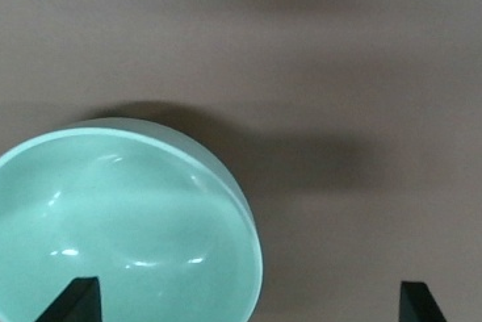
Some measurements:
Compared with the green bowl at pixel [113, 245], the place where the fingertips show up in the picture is lower.
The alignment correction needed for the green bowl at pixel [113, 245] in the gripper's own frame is 8.4 cm left and 2.9 cm down.
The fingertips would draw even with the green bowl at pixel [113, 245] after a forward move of 11.4 cm.
